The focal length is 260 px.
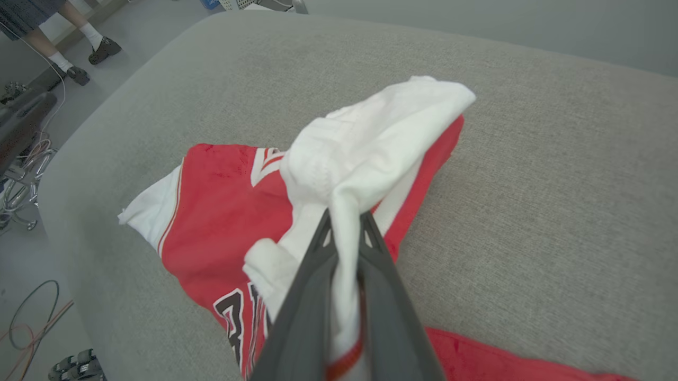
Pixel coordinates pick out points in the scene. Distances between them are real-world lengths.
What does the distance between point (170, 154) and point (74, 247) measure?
0.166 m

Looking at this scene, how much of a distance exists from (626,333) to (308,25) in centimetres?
43.8

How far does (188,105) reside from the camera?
340 millimetres

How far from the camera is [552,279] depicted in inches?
5.81

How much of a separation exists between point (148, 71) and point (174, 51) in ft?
0.189

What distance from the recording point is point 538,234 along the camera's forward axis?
0.160 meters

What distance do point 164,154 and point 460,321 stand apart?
343mm

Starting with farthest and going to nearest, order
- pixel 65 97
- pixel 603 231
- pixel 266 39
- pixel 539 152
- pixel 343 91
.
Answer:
1. pixel 65 97
2. pixel 266 39
3. pixel 343 91
4. pixel 539 152
5. pixel 603 231

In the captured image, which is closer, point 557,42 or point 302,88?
point 302,88

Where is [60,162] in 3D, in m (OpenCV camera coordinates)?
(-0.455, -0.045, 0.406)

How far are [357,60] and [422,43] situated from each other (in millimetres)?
73

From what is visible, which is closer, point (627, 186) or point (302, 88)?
point (627, 186)

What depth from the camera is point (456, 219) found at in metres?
0.178

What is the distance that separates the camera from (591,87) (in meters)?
0.206

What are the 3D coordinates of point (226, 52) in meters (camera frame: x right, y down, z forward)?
(-0.166, -0.204, 0.382)

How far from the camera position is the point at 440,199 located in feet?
0.613

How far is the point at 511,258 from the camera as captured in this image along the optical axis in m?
0.158

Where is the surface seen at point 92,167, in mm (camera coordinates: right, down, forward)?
(-347, -31, 356)

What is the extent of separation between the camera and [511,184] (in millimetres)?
179

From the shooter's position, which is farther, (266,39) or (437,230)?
(266,39)

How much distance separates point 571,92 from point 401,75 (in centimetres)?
14.3

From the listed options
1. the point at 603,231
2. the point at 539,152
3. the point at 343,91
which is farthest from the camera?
the point at 343,91

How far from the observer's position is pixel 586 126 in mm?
188
